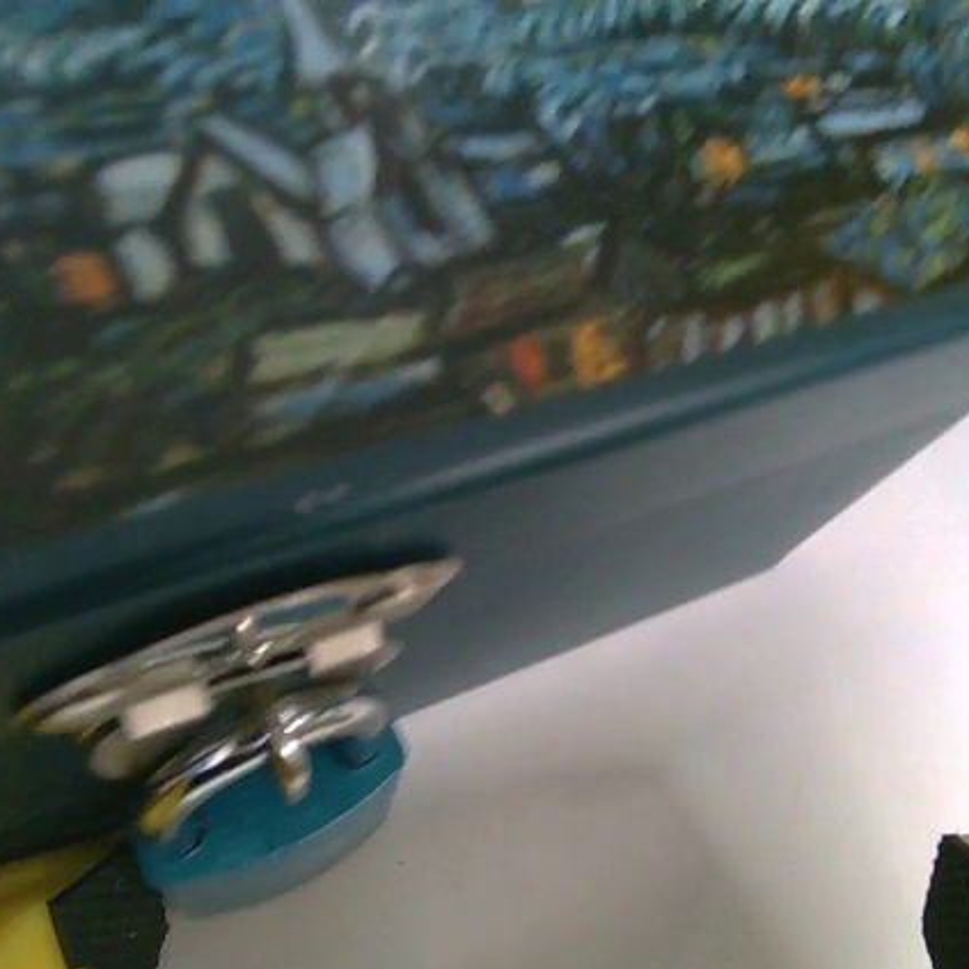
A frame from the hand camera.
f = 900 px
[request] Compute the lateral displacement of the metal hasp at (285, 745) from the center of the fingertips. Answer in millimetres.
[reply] 21 left
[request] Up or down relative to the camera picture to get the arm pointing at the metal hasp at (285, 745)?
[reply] up
